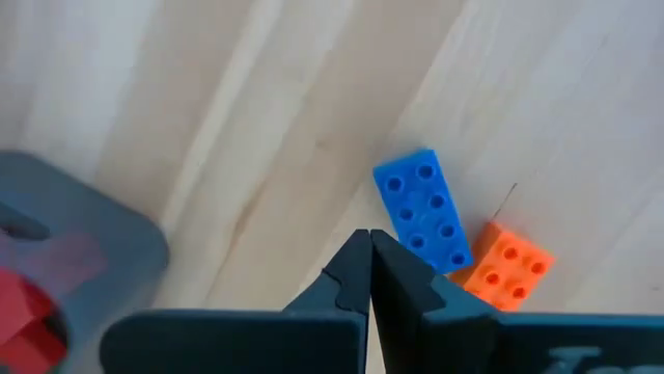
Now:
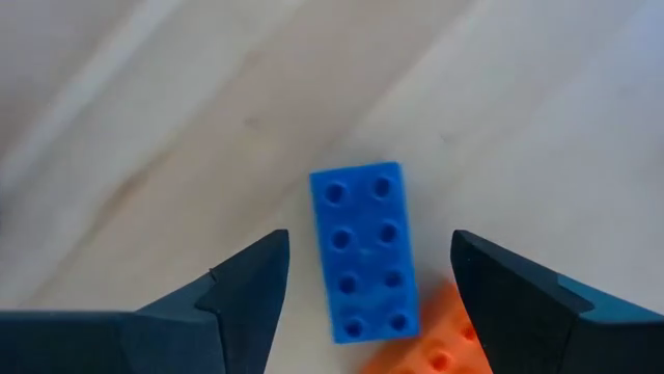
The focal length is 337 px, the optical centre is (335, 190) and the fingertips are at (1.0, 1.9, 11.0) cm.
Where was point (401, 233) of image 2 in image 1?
[445, 199]
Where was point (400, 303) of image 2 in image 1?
[456, 246]
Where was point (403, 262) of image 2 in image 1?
[451, 218]
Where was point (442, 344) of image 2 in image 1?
[492, 266]
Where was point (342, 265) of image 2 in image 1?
[410, 230]
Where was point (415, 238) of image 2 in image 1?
[456, 196]
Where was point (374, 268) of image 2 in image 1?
[432, 227]
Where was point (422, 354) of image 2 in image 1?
[480, 276]
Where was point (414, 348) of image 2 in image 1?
[473, 273]
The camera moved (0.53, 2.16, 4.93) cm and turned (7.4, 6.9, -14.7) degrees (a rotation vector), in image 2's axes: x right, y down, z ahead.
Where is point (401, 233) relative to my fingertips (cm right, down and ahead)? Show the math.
Match in image 1: (445, 199)
Lens distortion: small
Corrected for the turn = (445, 199) rotated by (-7.4, -6.9, 14.7) degrees = (392, 264)
Shift in y = 264 - 233 = 31 px
Pixels from centre = 264 - 190 = 74 px
Depth = (focal length * move down - pixels from centre * move ahead) / shift = (337 * 2.16 - 74 * 4.93) / 31 = (727.92 - 364.82) / 31 = 363.1 / 31 = 11.7 cm
Right of the camera = (x - centre x) * depth / focal length = (401 - 335) * 11.7 / 337 = 2.3 cm
Down from the camera = (y - centre y) * depth / focal length = (233 - 190) * 11.7 / 337 = 1.5 cm
Offset = (right, down, depth) - fingertips = (2.3, 1.5, 11.7) - (1.0, 1.9, 11.0) = (1.3, -0.4, 0.7) cm
Between the fingers? maybe
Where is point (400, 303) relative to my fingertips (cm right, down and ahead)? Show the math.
Match in image 1: (456, 246)
Lens distortion: small
Corrected for the turn = (456, 246) rotated by (-7.4, -6.9, 14.7) degrees = (392, 313)
Shift in y = 313 - 303 = 10 px
Pixels from centre = 313 - 190 = 123 px
Depth = (focal length * move down - pixels from centre * move ahead) / shift = (337 * 2.16 - 123 * 4.93) / 10 = (727.92 - 606.39) / 10 = 121.53 / 10 = 12.2 cm
Right of the camera = (x - centre x) * depth / focal length = (400 - 335) * 12.2 / 337 = 2.4 cm
Down from the camera = (y - centre y) * depth / focal length = (303 - 190) * 12.2 / 337 = 4.1 cm
Offset = (right, down, depth) - fingertips = (2.4, 4.1, 12.2) - (1.0, 1.9, 11.0) = (1.4, 2.2, 1.2) cm
Between the fingers? no
